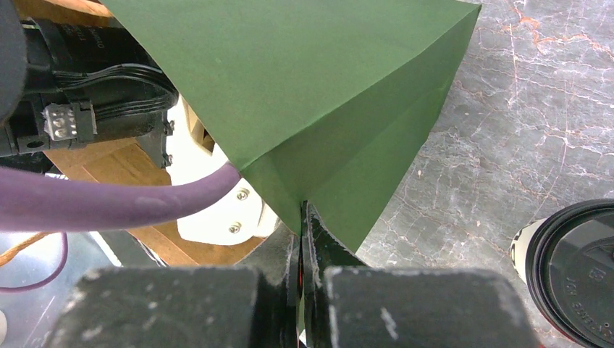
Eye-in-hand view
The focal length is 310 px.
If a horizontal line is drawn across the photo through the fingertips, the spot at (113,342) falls below it.
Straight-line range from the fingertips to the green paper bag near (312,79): 6.1 cm.
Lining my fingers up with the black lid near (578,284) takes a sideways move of 15.6 cm to the right.
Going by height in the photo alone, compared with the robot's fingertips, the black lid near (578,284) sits lower.
